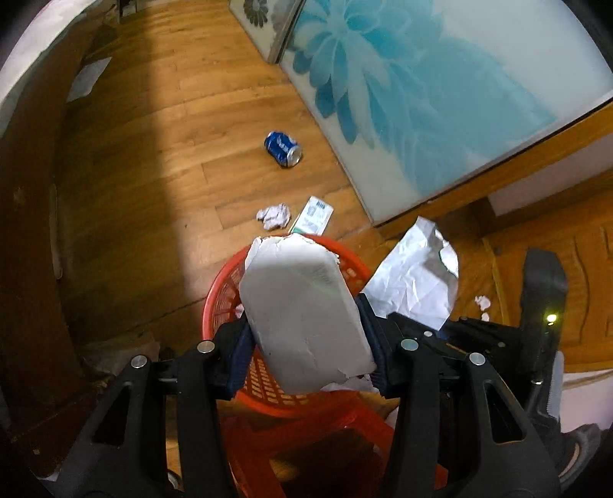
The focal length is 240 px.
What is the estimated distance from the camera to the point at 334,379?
0.081 metres

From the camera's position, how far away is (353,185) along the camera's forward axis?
0.691m

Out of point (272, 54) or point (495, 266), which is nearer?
point (272, 54)

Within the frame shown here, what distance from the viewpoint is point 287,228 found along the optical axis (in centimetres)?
60.0

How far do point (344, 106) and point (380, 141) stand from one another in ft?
0.517

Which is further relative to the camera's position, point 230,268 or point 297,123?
point 297,123

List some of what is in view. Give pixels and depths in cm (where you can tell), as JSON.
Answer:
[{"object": "blue-flowered sliding door", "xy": [422, 96], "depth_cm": 36.6}, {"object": "paper ball", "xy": [274, 217], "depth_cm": 56.7}, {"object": "red mesh basket", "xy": [215, 299]}, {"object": "flat printed packet", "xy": [312, 220], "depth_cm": 62.1}, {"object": "crushed blue can", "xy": [282, 149], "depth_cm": 59.2}]

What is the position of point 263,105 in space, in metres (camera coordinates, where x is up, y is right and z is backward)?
(0.459, -0.134, -0.659)

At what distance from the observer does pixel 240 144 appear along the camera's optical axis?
1.983 feet

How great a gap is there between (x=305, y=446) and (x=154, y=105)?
0.988m

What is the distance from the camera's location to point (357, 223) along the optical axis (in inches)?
26.52

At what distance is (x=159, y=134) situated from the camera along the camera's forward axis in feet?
1.735

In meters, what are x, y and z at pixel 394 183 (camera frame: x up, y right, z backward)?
(0.161, 0.226, -0.546)

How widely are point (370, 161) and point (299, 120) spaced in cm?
28.5

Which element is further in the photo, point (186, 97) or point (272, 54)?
point (272, 54)

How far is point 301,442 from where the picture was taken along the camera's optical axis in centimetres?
35.1

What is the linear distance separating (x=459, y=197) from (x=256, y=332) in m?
0.487

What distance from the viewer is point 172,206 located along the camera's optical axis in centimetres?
51.2
